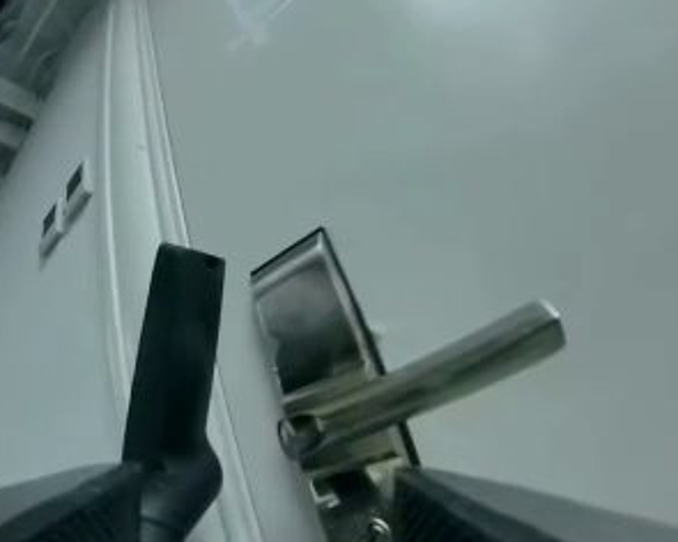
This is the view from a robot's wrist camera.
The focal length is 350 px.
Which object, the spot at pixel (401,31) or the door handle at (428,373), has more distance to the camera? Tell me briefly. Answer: The spot at pixel (401,31), by depth.
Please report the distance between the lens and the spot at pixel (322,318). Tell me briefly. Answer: It's about 0.218m away.
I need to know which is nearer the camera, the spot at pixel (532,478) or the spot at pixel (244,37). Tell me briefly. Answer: The spot at pixel (532,478) sits closer.
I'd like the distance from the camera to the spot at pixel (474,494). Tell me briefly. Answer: Looks like 0.066m.
